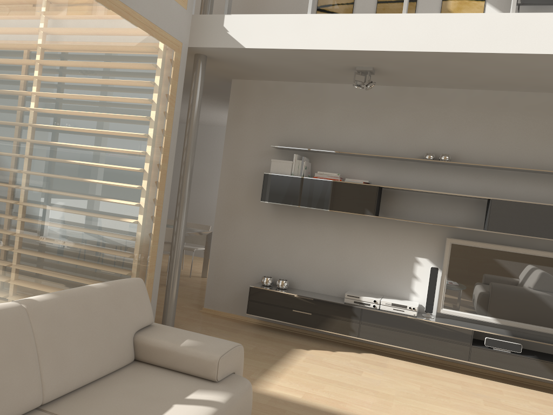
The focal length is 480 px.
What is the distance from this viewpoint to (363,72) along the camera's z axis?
4.43 meters

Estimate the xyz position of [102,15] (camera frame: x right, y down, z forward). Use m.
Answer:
(-1.22, -1.34, 3.36)

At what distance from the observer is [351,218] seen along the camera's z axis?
502cm

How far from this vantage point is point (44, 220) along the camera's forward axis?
310 centimetres

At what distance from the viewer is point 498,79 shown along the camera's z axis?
4227 mm

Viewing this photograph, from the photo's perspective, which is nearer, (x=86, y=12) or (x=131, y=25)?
(x=86, y=12)

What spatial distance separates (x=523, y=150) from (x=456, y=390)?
228 cm

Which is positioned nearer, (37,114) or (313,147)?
(37,114)

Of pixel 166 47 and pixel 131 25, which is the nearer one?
pixel 131 25

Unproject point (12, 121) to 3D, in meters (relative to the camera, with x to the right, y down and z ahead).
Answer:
(-1.53, -0.50, 2.78)

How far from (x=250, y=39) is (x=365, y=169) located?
1755 mm

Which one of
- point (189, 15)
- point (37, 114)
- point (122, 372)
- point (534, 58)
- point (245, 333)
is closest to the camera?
point (122, 372)

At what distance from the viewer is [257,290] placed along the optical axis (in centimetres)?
503

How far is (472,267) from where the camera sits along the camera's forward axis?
179 inches

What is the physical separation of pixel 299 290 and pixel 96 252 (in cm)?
225

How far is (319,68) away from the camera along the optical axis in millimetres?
4601

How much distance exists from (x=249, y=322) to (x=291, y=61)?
2.81 metres

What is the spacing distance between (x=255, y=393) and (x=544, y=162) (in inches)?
131

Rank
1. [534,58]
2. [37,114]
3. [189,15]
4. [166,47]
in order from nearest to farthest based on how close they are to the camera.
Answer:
[37,114] < [534,58] < [166,47] < [189,15]

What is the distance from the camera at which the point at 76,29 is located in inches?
124

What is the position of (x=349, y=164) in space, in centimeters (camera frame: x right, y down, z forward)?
(76, -45, 504)

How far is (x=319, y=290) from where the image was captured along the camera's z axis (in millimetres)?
5114

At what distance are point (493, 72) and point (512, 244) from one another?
1614mm
